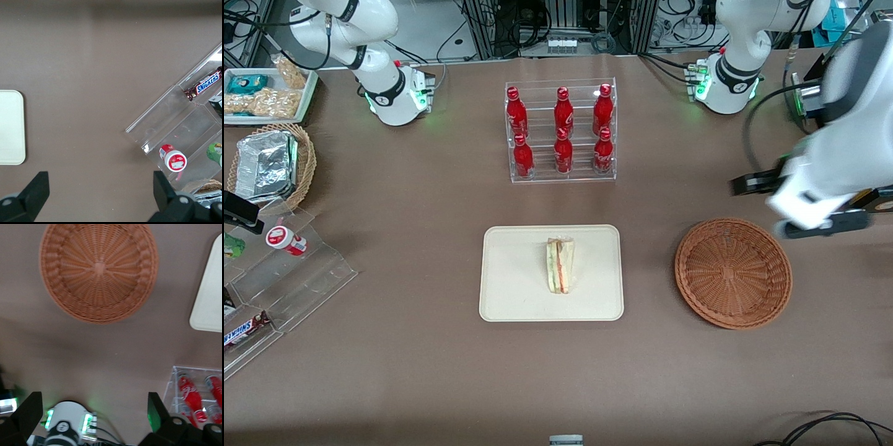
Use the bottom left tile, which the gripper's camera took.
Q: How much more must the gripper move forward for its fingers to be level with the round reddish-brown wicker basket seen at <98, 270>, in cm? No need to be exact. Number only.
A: 36
